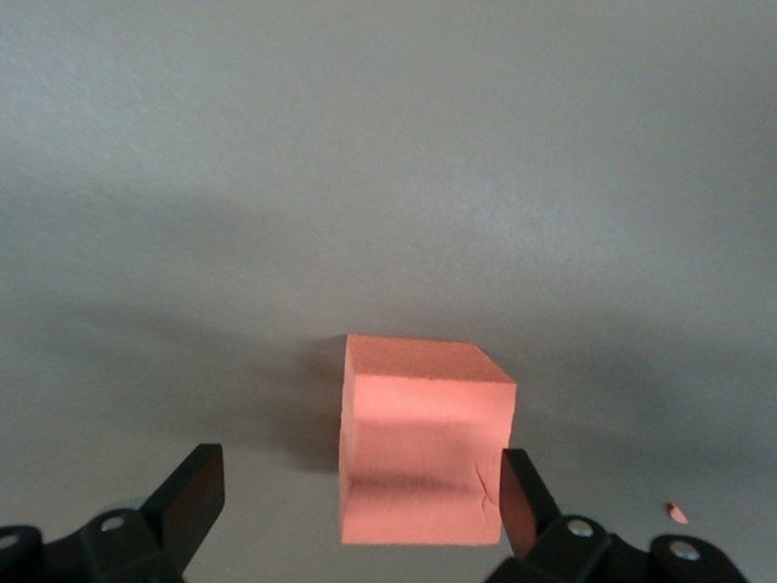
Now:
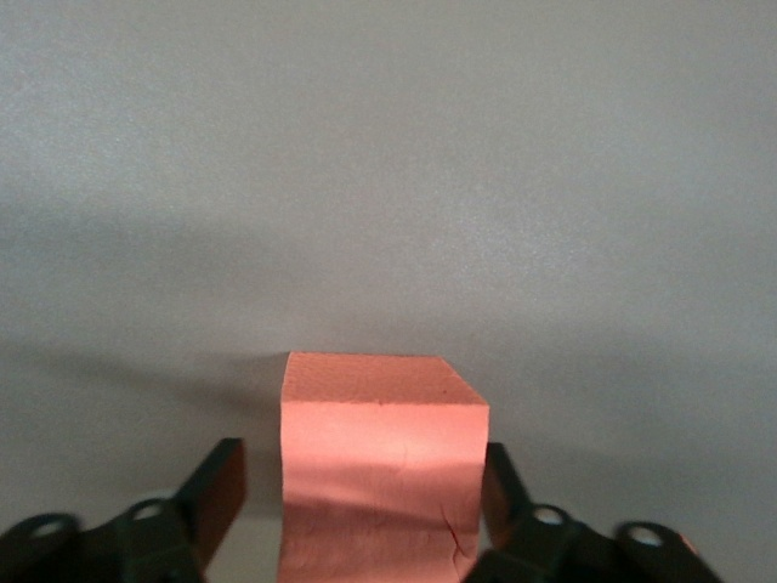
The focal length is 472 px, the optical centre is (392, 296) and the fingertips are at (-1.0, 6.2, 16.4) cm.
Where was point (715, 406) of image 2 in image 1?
[713, 392]
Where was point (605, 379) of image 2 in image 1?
[615, 367]
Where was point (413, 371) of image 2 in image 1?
[452, 354]
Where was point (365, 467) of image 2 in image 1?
[417, 430]
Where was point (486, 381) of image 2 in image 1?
[512, 366]
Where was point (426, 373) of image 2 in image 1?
[463, 356]
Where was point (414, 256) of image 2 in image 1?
[454, 257]
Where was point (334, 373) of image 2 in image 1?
[388, 353]
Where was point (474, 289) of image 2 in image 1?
[503, 287]
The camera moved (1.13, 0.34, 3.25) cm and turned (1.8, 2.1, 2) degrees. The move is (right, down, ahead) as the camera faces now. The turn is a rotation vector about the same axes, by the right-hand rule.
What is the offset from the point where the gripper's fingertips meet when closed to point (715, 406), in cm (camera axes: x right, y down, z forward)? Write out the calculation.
In image 1: (713, 392)
Lens distortion: small
Without the rotation = (713, 392) rotated by (-1.8, -2.1, -2) degrees = (694, 394)
Shift in x = 694 - 715 = -21 px
Pixels from centre = 694 - 392 = 302 px
Depth = (focal length · move right - pixels from centre · move ahead) / shift = (472 · 1.13 - 302 · 3.25) / (-21) = (533.36 - 981.5) / (-21) = -448.14 / (-21) = 21.3 cm
Right of the camera ≈ 14.7 cm
Down from the camera ≈ 5.0 cm
Offset = (right, down, depth) - fingertips = (14.7, 5.0, 21.3) - (-1.0, 6.2, 16.4) = (15.7, -1.2, 4.9) cm
Would the fingertips close on that exact spot? no
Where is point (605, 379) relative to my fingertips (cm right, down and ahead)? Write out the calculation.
In image 1: (615, 367)
Lens distortion: small
Without the rotation = (615, 367) rotated by (-1.8, -2.1, -2) degrees = (598, 373)
Shift in x = 598 - 605 = -7 px, too small to triangulate
Depth ≈ 19.7 cm
Right of the camera = (x - centre x) · depth / focal length = (605 - 392) · 19.7 / 472 = 8.9 cm
Down from the camera = (y - centre y) · depth / focal length = (379 - 296) · 19.7 / 472 = 3.5 cm
Offset = (right, down, depth) - fingertips = (8.9, 3.5, 19.7) - (-1.0, 6.2, 16.4) = (9.9, -2.7, 3.3) cm
Would the fingertips close on that exact spot? no
